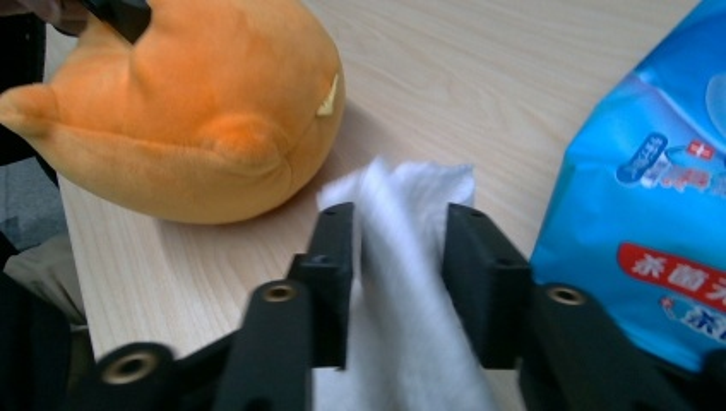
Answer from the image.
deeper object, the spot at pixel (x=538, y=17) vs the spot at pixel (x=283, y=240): the spot at pixel (x=538, y=17)
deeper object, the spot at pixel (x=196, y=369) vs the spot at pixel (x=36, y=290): the spot at pixel (x=36, y=290)
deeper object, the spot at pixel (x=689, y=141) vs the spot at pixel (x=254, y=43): the spot at pixel (x=254, y=43)
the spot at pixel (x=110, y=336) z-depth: 16 centimetres
